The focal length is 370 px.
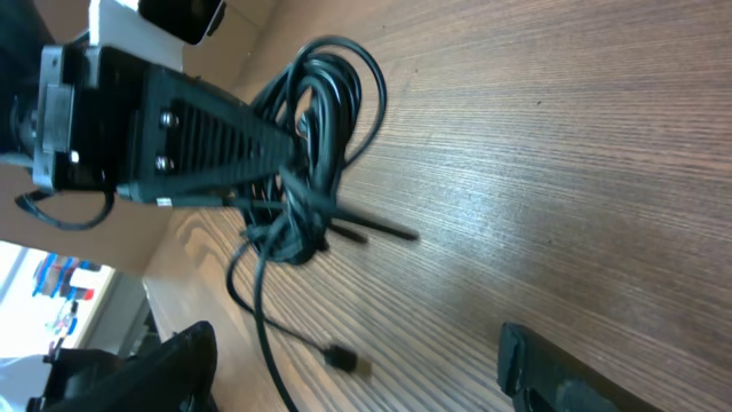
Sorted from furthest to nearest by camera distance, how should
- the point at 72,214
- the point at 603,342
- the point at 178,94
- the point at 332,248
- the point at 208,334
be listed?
the point at 72,214
the point at 332,248
the point at 603,342
the point at 178,94
the point at 208,334

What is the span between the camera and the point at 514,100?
28.6 cm

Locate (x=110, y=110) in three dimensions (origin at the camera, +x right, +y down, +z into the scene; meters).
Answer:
(-0.111, -0.042, 0.162)

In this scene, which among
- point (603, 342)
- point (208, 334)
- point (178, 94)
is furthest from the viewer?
point (603, 342)

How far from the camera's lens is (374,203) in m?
0.36

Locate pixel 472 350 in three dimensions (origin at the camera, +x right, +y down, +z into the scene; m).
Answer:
(0.071, 0.093, 0.236)

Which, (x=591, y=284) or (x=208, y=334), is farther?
(x=591, y=284)

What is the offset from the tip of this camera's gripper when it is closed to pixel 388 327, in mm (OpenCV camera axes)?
(21, 62, 197)

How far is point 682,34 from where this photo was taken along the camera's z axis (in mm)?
216

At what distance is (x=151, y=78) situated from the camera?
166 mm

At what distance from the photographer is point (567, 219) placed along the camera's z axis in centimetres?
22.4

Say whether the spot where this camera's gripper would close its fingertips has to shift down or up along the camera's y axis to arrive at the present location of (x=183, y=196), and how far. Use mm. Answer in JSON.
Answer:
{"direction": "up", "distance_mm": 39}

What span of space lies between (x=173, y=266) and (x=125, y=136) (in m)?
0.65

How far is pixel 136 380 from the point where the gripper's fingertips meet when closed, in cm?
5.0

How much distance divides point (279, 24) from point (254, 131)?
763 millimetres

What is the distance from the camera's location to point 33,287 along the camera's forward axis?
1684mm

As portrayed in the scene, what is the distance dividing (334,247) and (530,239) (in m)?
0.20

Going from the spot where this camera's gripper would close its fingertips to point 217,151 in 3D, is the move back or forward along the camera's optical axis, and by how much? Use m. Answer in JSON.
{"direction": "forward", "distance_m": 0.074}

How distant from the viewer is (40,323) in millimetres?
1740

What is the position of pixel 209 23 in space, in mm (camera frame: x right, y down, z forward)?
(-84, -100, 203)

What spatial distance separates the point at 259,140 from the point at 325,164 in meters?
0.04

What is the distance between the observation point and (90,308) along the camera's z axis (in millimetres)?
1806

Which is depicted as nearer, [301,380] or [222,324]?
[301,380]

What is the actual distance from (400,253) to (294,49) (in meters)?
0.53

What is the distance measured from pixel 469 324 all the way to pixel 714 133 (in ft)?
0.55

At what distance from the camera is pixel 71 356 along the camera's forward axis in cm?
37.4

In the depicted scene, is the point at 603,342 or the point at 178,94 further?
the point at 603,342
